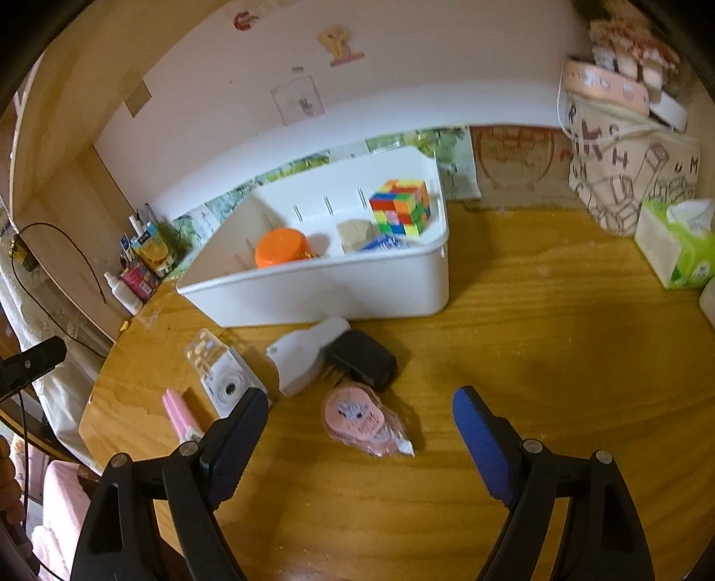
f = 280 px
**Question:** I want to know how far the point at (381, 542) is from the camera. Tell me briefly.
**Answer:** That's 14.3 centimetres.

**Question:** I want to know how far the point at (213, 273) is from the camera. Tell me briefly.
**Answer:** That's 34.3 centimetres.

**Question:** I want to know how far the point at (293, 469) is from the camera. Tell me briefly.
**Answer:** That's 19.7 centimetres.

